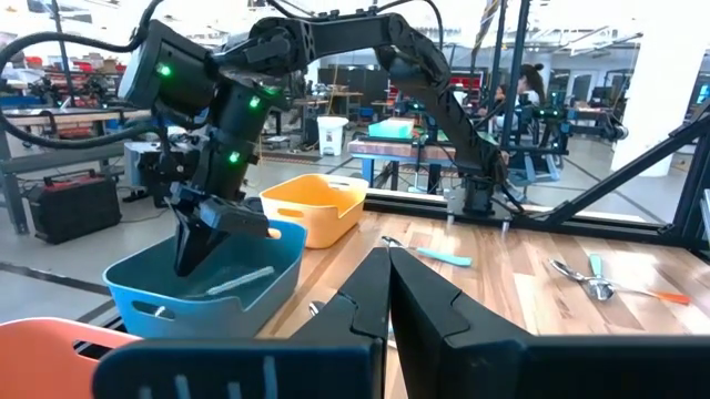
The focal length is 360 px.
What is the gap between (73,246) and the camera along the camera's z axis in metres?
2.475

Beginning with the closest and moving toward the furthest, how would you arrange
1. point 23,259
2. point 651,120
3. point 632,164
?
point 632,164
point 23,259
point 651,120

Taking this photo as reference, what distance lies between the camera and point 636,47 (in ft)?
13.710

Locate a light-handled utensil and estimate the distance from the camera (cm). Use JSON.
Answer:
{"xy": [240, 280], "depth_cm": 46.7}

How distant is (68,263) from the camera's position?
2253 millimetres

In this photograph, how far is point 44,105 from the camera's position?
130.47 inches

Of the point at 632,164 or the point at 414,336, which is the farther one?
the point at 632,164

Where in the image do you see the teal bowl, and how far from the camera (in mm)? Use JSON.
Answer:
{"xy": [205, 290], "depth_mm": 451}

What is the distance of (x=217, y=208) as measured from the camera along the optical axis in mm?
306

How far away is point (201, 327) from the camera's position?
0.309 meters

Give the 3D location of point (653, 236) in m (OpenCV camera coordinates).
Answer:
(0.546, 0.062, 0.655)

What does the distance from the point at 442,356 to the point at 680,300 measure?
595 mm

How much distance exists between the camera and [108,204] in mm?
2772

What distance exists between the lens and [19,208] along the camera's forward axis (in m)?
2.631

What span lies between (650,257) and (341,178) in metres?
0.574

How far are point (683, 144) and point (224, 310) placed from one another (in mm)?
761

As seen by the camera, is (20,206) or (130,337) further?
(20,206)

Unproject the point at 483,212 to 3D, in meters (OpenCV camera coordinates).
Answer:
(0.257, 0.019, 0.734)

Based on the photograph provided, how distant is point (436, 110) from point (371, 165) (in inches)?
51.87
